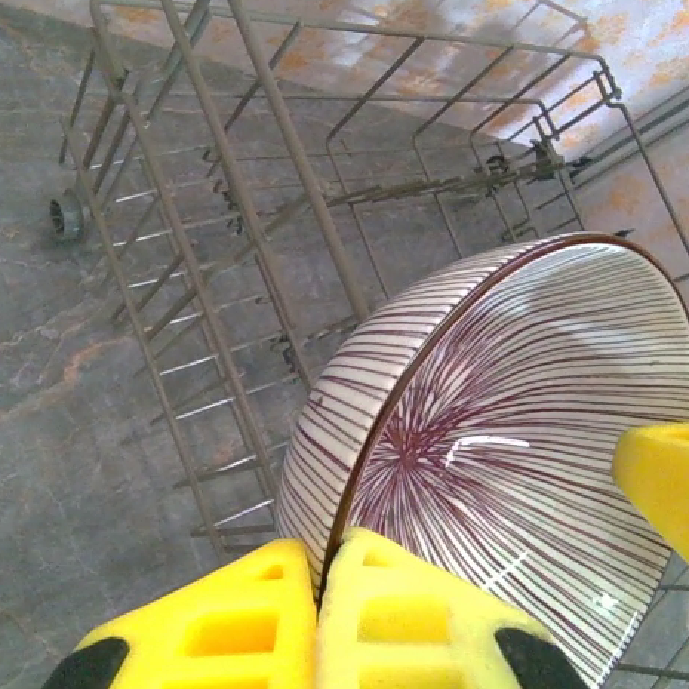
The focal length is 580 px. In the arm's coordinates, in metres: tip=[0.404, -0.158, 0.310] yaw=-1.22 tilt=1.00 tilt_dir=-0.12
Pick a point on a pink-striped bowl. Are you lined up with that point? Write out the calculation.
Pink-striped bowl: at (457, 430)
Going straight down, the gripper lands at: (30, 586)
Offset right in the picture ~ 0.059 m
Offset up in the picture ~ 0.037 m
Picture right, in the arm's axes = (cos(yaw), sin(yaw)) = (cos(-1.22), sin(-1.22)) = (0.344, -0.939)
Picture up, in the arm's axes = (-sin(yaw), cos(yaw)) = (0.939, 0.344)
Move = offset right * picture right + offset up * picture up = 0.059 * (0.344, -0.939) + 0.037 * (0.939, 0.344) = (0.055, -0.043) m
New position = tip + move = (0.404, -0.158) + (0.055, -0.043) = (0.459, -0.201) m
Length of the move = sqrt(0.055**2 + (-0.043)**2) = 0.070 m
Lined up (within 0.02 m)? 0.070 >= 0.02, so no
